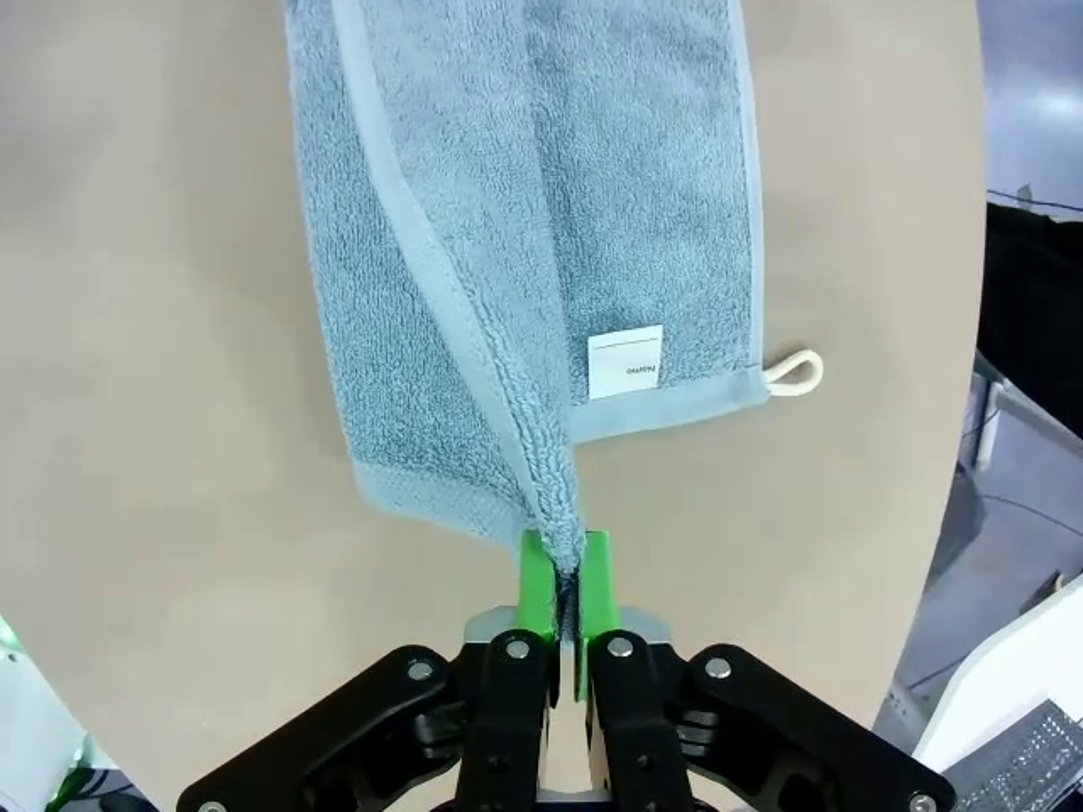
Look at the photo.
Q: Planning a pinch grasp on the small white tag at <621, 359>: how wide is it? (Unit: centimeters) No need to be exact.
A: 3 cm
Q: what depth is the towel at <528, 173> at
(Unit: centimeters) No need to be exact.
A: 21 cm
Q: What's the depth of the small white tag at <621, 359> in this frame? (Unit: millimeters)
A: 254 mm
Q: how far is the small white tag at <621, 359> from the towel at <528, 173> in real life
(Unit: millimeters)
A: 86 mm
